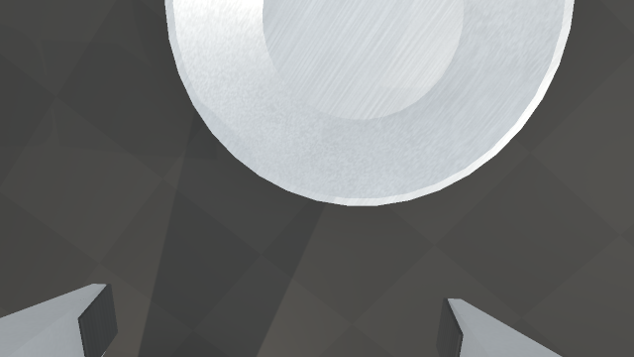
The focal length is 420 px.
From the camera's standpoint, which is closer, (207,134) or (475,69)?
(475,69)

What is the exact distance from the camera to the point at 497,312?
8.18 inches

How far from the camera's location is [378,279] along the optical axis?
207mm

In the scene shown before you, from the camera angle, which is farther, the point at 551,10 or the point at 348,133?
the point at 348,133

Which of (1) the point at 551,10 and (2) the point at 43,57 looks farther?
(2) the point at 43,57

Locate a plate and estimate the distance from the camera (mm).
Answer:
[367,86], 177 mm

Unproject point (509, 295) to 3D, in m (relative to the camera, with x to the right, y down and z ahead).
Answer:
(0.093, 0.056, 0.205)

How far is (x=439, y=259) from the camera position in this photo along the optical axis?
0.661 feet

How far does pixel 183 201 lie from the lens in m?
0.20

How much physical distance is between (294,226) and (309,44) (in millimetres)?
83

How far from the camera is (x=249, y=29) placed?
0.17 m

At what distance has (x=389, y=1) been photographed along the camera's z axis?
16.7 centimetres

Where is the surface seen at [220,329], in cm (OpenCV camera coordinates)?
(-5.0, 7.9, 22.1)

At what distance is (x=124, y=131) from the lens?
193 mm

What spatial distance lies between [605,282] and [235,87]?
191 millimetres

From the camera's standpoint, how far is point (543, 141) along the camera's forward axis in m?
0.18

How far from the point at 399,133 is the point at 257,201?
0.07 metres

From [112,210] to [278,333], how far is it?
0.10 meters
